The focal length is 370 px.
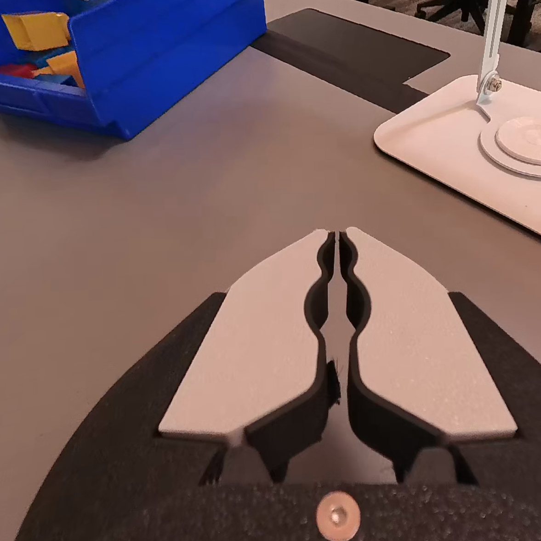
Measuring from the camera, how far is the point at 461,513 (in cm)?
4.7

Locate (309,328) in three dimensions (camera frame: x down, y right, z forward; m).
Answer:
(0.013, 0.010, 0.085)

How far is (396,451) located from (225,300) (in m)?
0.052

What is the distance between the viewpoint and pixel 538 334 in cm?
17.6

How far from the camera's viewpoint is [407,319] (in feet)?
0.274

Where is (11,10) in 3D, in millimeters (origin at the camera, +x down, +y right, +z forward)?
(-276, -264, 441)

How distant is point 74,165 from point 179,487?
356 mm

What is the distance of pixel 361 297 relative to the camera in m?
0.093

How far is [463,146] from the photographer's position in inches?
10.72

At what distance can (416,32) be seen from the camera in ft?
1.402

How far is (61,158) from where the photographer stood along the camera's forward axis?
0.370 m

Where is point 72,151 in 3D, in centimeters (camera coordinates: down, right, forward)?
(-10.9, -17.2, 37.4)

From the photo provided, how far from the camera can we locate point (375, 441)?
72 millimetres

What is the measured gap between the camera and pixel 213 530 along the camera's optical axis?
0.052 metres
